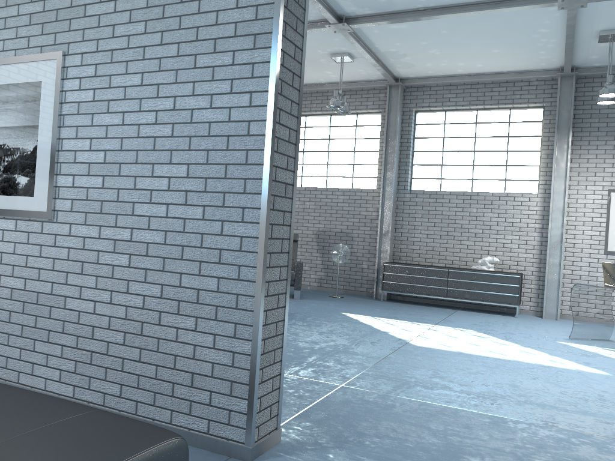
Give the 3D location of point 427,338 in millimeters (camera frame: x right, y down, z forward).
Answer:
(1377, 1240, 6091)

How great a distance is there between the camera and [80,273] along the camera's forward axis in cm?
309

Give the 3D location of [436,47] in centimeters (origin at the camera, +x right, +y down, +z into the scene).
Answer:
(192, -273, 794)

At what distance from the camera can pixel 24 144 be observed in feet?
10.8

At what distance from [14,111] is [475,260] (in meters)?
7.62

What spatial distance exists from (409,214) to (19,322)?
7402mm

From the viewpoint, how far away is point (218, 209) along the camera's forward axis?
2.70 meters

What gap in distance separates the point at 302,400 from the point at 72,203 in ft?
6.31

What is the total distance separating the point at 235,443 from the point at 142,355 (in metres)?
0.71

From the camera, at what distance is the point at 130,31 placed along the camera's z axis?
2986 mm

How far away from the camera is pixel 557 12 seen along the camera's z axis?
6498mm

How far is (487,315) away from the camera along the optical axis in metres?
8.42

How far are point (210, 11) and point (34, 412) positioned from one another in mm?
2051

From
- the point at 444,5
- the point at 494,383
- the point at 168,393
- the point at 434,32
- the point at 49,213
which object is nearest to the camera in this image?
the point at 168,393

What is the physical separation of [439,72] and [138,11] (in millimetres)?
7105

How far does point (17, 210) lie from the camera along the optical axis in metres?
3.31

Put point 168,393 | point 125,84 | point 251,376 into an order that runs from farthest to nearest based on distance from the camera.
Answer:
point 125,84
point 168,393
point 251,376

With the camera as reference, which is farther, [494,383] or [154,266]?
[494,383]

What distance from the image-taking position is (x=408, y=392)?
12.9 ft

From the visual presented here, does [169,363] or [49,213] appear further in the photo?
[49,213]

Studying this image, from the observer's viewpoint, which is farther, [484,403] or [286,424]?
[484,403]

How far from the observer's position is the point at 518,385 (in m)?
4.34

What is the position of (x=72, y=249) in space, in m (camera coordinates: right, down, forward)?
(-1.38, 0.11, 3.13)
